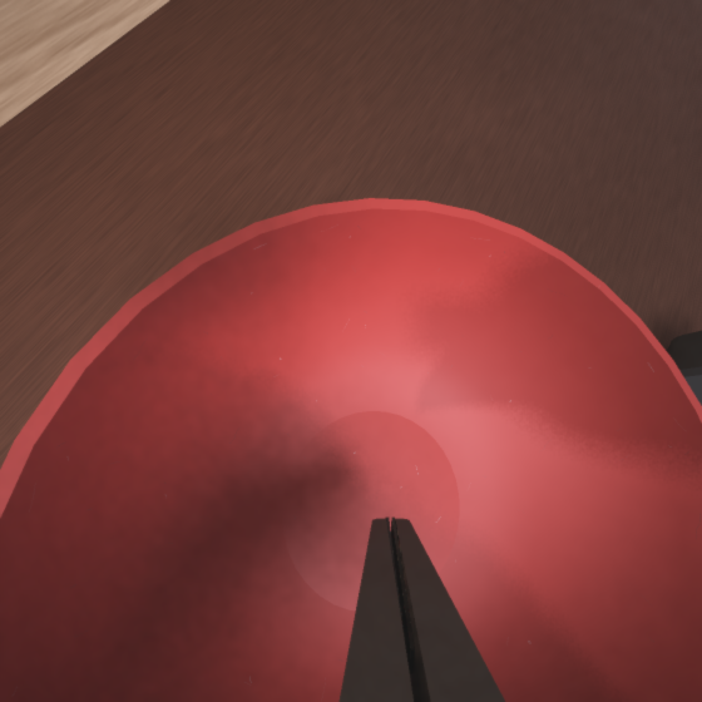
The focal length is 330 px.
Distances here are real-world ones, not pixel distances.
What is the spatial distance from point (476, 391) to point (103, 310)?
0.473 ft

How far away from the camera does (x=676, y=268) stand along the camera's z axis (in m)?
0.20

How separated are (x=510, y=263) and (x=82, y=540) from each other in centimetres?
12.9

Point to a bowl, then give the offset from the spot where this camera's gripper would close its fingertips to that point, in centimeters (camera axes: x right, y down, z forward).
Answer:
(336, 421), offset (-1.6, -2.2, 3.5)

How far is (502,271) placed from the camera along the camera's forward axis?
0.11 meters

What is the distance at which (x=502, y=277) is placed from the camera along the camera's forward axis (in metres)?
0.11

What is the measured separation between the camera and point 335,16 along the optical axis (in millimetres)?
181

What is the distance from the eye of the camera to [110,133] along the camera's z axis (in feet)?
0.45

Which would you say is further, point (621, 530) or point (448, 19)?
point (448, 19)

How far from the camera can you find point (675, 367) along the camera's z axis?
97mm

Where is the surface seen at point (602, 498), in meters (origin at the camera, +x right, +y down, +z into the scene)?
(0.087, 0.051, 0.116)

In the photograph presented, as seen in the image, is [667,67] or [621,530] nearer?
[621,530]

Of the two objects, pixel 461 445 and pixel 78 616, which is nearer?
pixel 78 616

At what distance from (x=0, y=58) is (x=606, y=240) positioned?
28.2 cm

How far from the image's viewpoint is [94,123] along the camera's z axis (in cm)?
13.6

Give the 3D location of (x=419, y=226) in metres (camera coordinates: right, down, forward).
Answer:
(0.019, -0.035, 0.093)

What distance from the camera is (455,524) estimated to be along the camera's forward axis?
0.13m

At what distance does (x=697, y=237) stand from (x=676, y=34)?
191 mm
